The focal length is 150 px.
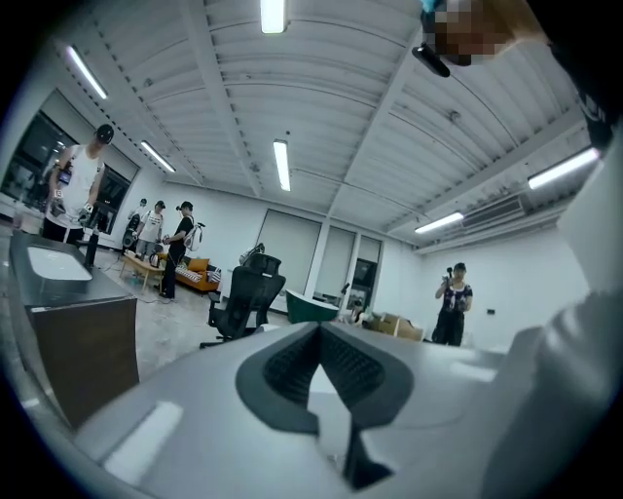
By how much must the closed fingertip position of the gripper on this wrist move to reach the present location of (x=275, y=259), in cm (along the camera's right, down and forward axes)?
(-34.8, 3.8, 115.6)

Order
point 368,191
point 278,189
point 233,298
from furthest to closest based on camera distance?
point 278,189, point 368,191, point 233,298

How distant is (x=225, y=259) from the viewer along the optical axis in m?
3.402

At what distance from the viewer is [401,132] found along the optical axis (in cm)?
131.6

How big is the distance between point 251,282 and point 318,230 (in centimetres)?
293.6

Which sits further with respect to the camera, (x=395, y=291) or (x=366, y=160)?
(x=395, y=291)

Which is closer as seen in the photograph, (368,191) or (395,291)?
(368,191)

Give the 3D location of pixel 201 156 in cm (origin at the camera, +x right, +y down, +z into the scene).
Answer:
(-247.6, -203.2, 240.7)

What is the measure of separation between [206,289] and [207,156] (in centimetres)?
291.5

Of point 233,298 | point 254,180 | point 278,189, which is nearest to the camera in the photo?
point 233,298

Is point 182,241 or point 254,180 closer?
point 182,241

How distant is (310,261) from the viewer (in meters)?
3.741

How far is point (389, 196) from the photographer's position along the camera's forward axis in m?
2.586

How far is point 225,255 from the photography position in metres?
3.419

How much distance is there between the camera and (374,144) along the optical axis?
1630mm

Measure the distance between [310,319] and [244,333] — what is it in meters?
1.838

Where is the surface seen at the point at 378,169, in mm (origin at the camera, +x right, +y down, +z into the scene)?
(999, -1263, 2032)

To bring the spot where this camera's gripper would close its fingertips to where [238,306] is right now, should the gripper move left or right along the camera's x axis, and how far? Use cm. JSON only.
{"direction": "left", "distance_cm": 66.0}

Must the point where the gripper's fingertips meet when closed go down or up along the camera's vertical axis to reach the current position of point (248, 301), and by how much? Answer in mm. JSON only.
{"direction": "down", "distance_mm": 405}

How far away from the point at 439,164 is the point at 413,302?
371.7 cm

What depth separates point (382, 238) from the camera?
3.994 meters

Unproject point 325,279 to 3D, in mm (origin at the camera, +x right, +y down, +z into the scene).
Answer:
(286, 770, 3723)

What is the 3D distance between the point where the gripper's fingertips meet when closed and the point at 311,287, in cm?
353.7

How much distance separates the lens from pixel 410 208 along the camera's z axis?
2.447 meters

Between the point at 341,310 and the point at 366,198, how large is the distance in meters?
2.719

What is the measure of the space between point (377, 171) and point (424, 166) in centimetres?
72.8

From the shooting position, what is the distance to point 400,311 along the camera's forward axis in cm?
362.1
